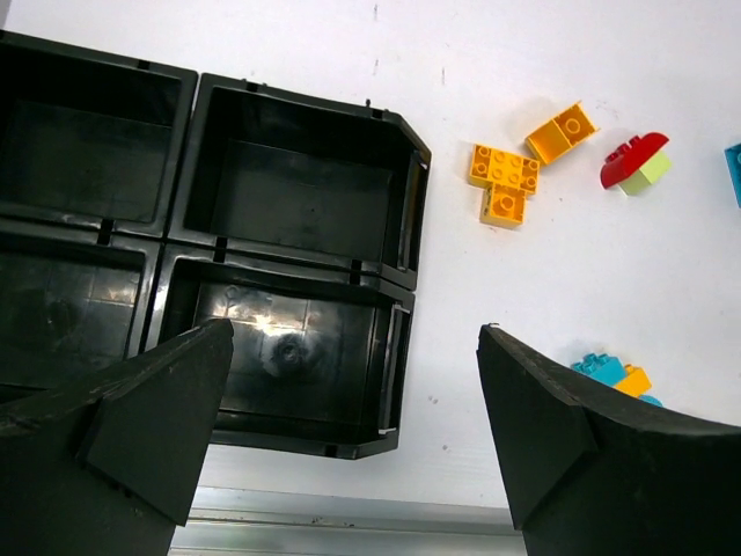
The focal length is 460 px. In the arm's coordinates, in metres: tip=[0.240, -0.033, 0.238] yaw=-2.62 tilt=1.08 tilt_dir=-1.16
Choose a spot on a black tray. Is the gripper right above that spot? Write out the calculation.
Black tray: pixel (315, 382)
Going straight down, the gripper lands at: (309, 352)
Error right in the image ≈ 0.007 m
Error up in the image ≈ -0.025 m
Image right, in the arm's axes = (cos(yaw), sin(yaw)) = (cos(-2.62), sin(-2.62)) = (-0.867, -0.498)
Image up, in the arm's axes = (-sin(yaw), cos(yaw)) = (0.498, -0.867)
Move = error right * image right + error up * image up = 0.007 * (-0.867, -0.498) + (-0.025) * (0.498, -0.867) = (-0.019, 0.018) m
Goal = tip + move = (0.240, -0.033) + (-0.019, 0.018) = (0.221, -0.015) m
Length of the move = sqrt((-0.019)^2 + 0.018^2) = 0.026 m
Lined up (within 0.02 m)? 0.026 >= 0.02, so no
